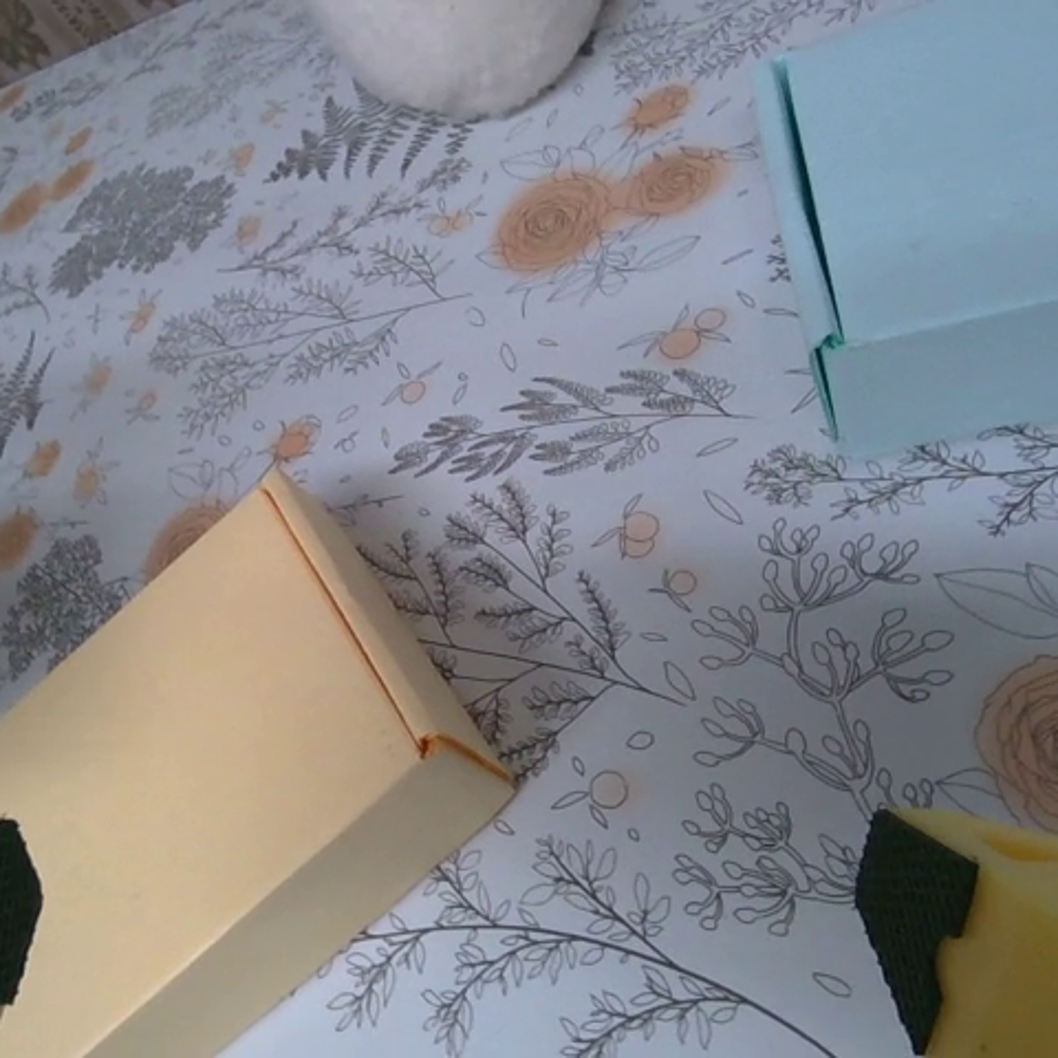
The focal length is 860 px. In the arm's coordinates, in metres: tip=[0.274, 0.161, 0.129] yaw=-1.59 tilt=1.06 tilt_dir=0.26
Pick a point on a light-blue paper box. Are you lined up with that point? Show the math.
Light-blue paper box: at (948, 142)
Where the gripper would land if it went straight down: (693, 952)
Error right in the image ~ 0.095 m
Error up in the image ~ 0.155 m
Image right, in the arm's axes = (cos(yaw), sin(yaw)) = (cos(-1.59), sin(-1.59)) = (-0.019, -1.000)
Image up, in the arm's axes = (-sin(yaw), cos(yaw)) = (1.000, -0.019)
Move = error right * image right + error up * image up = 0.095 * (-0.019, -1.000) + 0.155 * (1.000, -0.019) = (0.153, -0.098) m
New position = tip + move = (0.274, 0.161) + (0.153, -0.098) = (0.427, 0.063) m
Length of the move = sqrt(0.153**2 + (-0.098)**2) = 0.182 m
Lined up (within 0.02 m)? 0.182 >= 0.02, so no
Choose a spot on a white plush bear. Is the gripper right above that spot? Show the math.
White plush bear: at (448, 56)
Where the gripper would land if it went straight down: (693, 952)
Error right in the image ~ -0.024 m
Error up in the image ~ 0.279 m
Image right, in the arm's axes = (cos(yaw), sin(yaw)) = (cos(-1.59), sin(-1.59)) = (-0.019, -1.000)
Image up, in the arm's axes = (-sin(yaw), cos(yaw)) = (1.000, -0.019)
Move = error right * image right + error up * image up = -0.024 * (-0.019, -1.000) + 0.279 * (1.000, -0.019) = (0.279, 0.019) m
New position = tip + move = (0.274, 0.161) + (0.279, 0.019) = (0.553, 0.180) m
Length of the move = sqrt(0.279**2 + 0.019**2) = 0.280 m
Lined up (within 0.02 m)? 0.280 >= 0.02, so no
